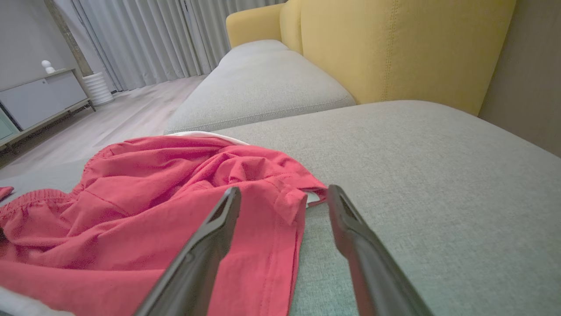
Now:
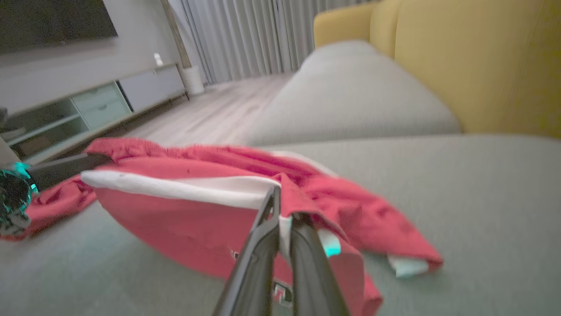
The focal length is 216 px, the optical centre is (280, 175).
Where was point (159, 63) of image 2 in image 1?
[50, 71]
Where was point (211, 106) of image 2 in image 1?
[123, 115]
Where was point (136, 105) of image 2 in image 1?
[25, 123]
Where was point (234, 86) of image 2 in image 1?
[149, 91]
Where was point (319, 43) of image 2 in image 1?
[234, 43]
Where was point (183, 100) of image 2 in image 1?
[88, 111]
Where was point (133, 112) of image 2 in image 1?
[22, 131]
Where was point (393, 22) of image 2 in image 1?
[297, 21]
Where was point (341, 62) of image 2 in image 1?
[255, 58]
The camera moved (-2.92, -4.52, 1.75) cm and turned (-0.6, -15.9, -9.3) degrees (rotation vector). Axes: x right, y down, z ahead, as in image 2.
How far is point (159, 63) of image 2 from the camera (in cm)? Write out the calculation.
Same point in image 1: (50, 71)
Lens distortion: too large to triangulate
Depth ≈ 266.7 cm
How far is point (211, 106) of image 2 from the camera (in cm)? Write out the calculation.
Same point in image 1: (123, 115)
Lens distortion: small
Corrected for the turn = (123, 115) rotated by (0.6, 15.9, 9.3) degrees = (210, 104)
Parallax in y = 104 - 106 = -2 px, too small to triangulate
Depth ≈ 239.5 cm
